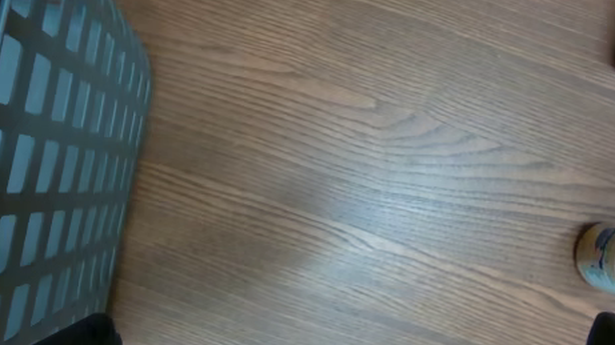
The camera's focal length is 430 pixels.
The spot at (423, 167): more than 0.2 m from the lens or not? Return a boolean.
True
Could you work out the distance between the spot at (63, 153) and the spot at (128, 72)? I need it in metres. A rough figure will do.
0.10 m
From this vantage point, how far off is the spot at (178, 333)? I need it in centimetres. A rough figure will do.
40 cm
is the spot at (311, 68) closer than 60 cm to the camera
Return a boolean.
True
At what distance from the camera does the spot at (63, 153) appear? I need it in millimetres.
231 mm
